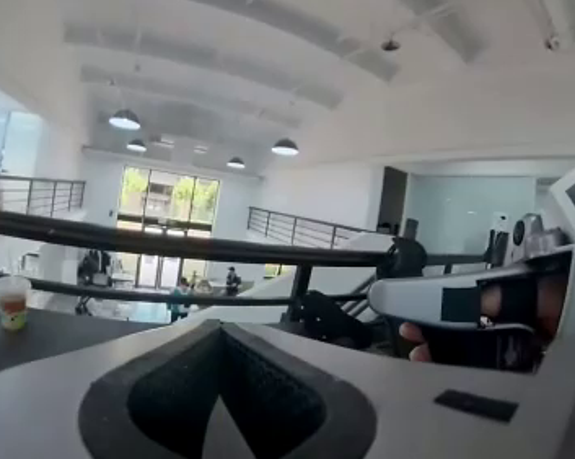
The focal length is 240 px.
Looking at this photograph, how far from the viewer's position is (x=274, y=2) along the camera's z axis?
252.3 cm

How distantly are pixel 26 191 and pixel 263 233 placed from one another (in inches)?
222.94

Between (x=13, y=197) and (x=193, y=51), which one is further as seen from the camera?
(x=193, y=51)

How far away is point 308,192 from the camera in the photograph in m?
6.09

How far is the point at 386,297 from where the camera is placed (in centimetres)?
16.6

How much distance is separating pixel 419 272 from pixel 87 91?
22.193 feet

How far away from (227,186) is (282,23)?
15.215ft

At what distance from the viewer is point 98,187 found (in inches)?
206.18

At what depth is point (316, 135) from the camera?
5741 millimetres

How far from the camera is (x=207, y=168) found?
6.55 metres

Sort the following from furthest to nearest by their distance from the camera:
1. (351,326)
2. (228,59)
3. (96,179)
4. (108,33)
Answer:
(96,179)
(228,59)
(108,33)
(351,326)

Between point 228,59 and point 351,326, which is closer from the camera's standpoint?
point 351,326

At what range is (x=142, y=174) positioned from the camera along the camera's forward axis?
572.1 centimetres

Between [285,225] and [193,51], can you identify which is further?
[285,225]

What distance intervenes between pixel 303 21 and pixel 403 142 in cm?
255.9

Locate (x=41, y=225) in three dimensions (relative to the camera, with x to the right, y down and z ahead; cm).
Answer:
(-74.2, 0.8, 51.7)

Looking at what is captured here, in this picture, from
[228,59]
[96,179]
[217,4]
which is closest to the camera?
[217,4]

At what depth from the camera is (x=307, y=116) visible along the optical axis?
5.91m

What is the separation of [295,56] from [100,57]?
369.7 cm

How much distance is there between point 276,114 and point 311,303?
5.84 m

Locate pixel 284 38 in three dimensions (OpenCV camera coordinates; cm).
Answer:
(10.7, -295.8, 324.8)

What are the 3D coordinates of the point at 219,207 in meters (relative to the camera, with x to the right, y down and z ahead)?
(-1.898, -0.609, 6.708)

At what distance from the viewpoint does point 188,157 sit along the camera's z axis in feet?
20.52
